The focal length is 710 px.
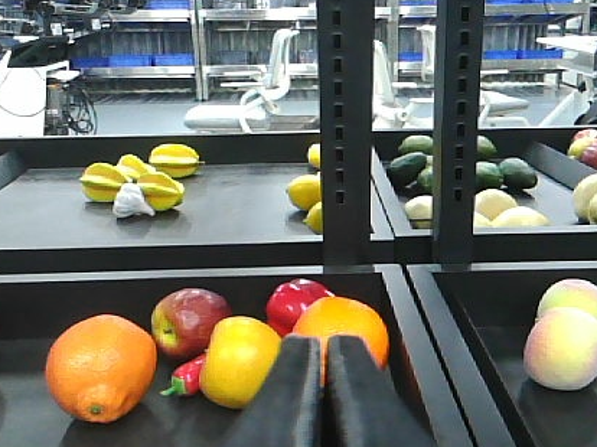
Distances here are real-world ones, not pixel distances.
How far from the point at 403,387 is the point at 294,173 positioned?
2.976ft

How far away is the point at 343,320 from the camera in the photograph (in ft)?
2.152

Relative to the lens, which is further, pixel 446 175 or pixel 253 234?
pixel 253 234

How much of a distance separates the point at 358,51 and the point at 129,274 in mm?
354

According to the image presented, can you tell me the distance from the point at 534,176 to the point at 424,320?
2.271ft

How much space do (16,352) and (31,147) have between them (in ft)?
2.856

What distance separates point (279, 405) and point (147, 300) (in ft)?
2.419

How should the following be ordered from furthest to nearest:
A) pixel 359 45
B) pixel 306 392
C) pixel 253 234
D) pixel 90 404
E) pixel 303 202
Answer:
pixel 303 202, pixel 253 234, pixel 359 45, pixel 90 404, pixel 306 392

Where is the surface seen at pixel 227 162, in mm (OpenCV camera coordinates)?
(-159, -136, 1588)

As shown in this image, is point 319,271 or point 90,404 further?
point 319,271

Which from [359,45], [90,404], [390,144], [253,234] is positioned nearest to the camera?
[90,404]

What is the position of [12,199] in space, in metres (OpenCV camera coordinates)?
(-0.535, -0.045, 1.363)

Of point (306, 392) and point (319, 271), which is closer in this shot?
point (306, 392)

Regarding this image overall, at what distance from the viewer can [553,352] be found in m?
0.650

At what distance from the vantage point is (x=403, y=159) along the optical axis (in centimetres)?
134.2

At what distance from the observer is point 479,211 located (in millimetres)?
1039

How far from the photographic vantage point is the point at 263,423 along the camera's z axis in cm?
8.8

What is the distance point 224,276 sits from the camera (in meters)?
0.802

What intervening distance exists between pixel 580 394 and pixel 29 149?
1279mm

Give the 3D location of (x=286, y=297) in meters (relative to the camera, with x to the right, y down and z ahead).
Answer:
(-0.013, 0.078, 0.750)

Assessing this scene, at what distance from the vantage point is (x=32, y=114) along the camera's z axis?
3.340 metres

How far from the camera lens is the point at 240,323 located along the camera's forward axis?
0.657 m

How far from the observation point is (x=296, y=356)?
109 millimetres
